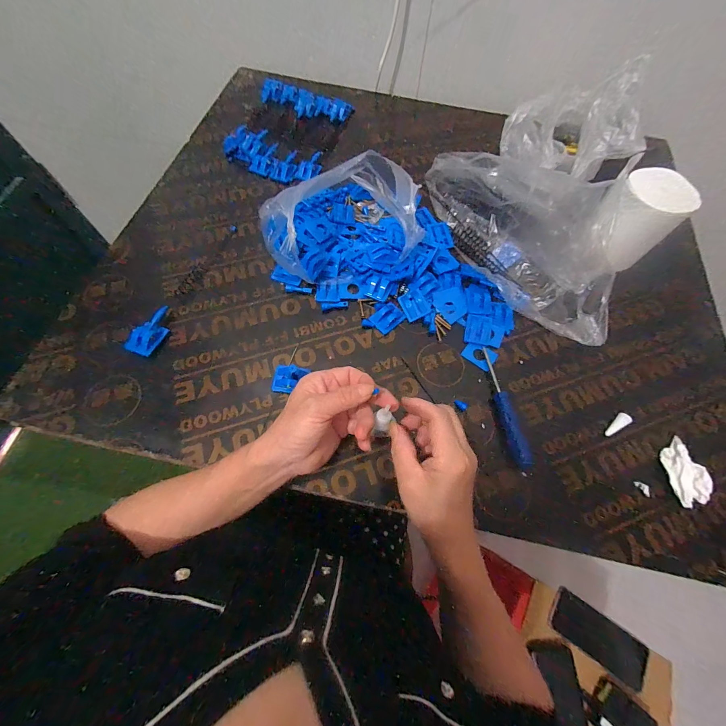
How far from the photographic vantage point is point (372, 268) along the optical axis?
0.467 meters

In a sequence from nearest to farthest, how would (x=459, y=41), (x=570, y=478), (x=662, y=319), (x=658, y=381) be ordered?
1. (x=570, y=478)
2. (x=658, y=381)
3. (x=662, y=319)
4. (x=459, y=41)

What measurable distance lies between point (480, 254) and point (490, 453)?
11.87 inches

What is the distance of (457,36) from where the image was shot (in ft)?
2.059

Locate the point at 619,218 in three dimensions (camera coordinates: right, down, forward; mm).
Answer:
(355, -201, 442)

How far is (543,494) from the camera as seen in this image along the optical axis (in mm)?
364

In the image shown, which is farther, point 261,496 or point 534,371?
point 534,371

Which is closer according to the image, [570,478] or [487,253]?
[570,478]

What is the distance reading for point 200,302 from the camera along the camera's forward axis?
17.78 inches

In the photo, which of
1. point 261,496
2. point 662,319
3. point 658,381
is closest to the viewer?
point 261,496

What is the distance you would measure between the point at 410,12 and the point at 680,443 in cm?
83.6

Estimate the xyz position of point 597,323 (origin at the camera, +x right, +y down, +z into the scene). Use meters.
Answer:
(0.294, -0.049, 0.400)

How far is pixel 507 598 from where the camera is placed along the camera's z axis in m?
0.614

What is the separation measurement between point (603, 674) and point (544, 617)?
10.2 centimetres

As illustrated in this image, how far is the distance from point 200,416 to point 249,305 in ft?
0.546

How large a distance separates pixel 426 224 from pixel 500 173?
119mm

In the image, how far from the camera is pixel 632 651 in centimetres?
58.4

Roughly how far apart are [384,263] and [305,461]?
0.306 metres

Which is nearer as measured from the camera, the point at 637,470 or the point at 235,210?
the point at 637,470

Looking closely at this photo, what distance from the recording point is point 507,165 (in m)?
0.446

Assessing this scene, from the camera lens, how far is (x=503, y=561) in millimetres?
642

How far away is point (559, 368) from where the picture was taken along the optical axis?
1.425 feet

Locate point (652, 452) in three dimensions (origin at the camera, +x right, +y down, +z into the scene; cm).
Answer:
(35.0, 10.8, 38.6)
